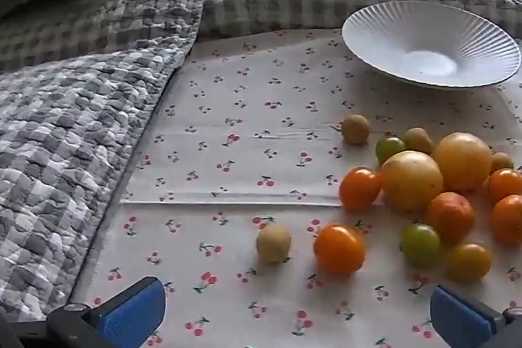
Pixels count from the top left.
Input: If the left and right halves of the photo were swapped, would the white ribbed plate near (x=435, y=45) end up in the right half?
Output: no
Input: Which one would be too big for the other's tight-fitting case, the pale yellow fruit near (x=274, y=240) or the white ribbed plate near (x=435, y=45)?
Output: the white ribbed plate
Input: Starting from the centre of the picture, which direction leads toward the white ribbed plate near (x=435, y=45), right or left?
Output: right
